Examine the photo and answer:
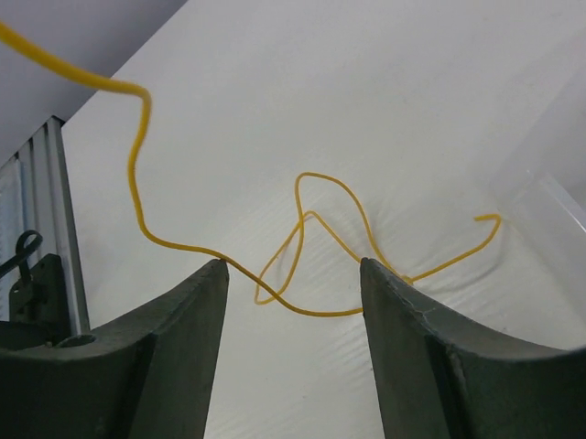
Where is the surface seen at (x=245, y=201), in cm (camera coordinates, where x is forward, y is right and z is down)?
(29.2, -3.5, -1.3)

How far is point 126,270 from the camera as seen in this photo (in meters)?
0.33

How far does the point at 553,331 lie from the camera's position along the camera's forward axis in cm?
17.5

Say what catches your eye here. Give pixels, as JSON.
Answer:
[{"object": "loose yellow cable", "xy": [302, 234]}]

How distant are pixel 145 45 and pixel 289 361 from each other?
38.7cm

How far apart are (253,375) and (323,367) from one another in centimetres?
4.8

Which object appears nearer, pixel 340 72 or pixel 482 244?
pixel 482 244

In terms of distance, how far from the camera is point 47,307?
1.156ft

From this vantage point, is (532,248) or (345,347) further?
(345,347)

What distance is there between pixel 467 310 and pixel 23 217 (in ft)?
1.54

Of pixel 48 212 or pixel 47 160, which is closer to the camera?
pixel 48 212

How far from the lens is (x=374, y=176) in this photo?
0.25 metres

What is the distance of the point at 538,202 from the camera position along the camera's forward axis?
16.1cm

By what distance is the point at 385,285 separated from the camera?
110 mm

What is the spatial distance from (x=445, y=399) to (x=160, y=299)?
0.07 meters

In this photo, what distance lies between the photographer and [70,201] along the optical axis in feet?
1.40

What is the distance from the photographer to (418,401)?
79 mm

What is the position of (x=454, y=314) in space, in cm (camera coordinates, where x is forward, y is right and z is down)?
(9.2, 3.8, 2.2)
